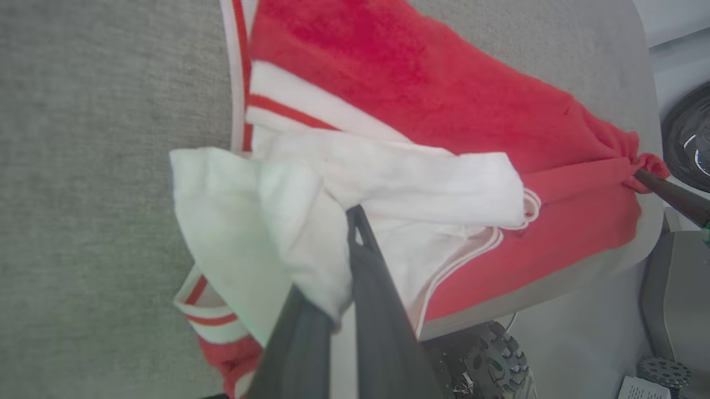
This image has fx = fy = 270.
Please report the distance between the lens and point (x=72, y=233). about 9.0cm
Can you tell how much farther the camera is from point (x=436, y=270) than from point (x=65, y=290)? about 5.5cm
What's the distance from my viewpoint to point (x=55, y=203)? about 8.7cm
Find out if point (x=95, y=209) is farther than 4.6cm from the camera yes
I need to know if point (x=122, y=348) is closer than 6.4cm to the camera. no
